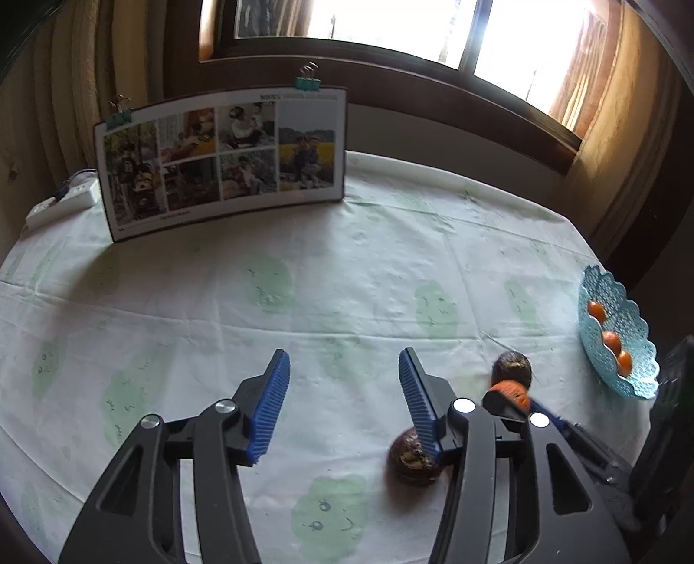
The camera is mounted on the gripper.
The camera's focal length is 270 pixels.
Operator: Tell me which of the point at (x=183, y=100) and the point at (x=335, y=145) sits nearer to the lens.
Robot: That would be the point at (x=183, y=100).
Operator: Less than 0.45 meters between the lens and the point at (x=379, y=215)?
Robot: yes
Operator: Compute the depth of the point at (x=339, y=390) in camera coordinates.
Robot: Close to 0.175 meters.
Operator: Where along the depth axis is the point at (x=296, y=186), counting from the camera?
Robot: That's 0.291 meters.
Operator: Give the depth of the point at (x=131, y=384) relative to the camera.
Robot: Close to 0.142 meters.
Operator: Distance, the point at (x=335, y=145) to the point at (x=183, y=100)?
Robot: They're about 0.183 meters apart.
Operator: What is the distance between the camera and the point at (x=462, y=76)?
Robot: The point at (x=462, y=76) sits about 0.544 meters away.
